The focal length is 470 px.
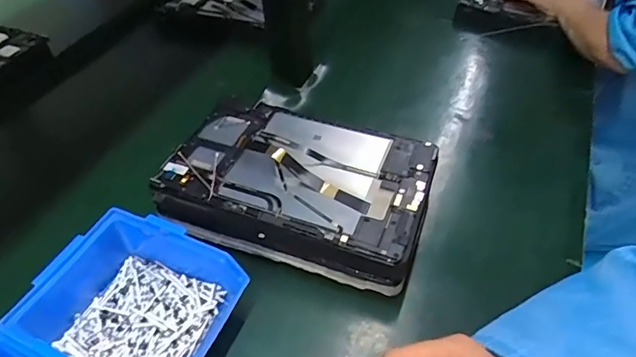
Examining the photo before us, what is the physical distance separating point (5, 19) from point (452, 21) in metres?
1.498

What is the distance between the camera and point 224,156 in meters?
0.468

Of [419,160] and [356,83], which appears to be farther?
[356,83]

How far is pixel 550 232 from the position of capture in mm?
473

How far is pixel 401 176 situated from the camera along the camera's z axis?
1.440 ft

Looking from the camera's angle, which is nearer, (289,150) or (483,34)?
(289,150)

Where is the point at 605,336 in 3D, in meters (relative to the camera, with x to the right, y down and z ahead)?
(0.198, 0.109, 0.326)

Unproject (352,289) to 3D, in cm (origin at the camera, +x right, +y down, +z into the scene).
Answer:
(3.0, 9.7, 41.7)

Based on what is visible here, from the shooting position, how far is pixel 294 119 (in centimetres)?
51.0

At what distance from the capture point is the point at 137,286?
0.418 meters

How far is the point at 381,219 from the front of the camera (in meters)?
0.409

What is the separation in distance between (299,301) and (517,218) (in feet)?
0.780

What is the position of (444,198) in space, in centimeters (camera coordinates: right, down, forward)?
(13.2, 2.1, 49.4)

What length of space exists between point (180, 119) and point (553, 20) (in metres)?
0.562

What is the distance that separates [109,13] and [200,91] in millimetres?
1153

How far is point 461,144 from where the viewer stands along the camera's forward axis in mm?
547

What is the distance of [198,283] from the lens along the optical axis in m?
0.412

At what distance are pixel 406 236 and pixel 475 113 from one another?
0.853 ft

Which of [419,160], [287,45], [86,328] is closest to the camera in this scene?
[86,328]

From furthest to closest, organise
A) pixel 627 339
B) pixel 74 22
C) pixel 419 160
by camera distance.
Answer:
1. pixel 74 22
2. pixel 419 160
3. pixel 627 339

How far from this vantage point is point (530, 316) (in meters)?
0.354

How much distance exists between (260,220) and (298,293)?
7.6 cm
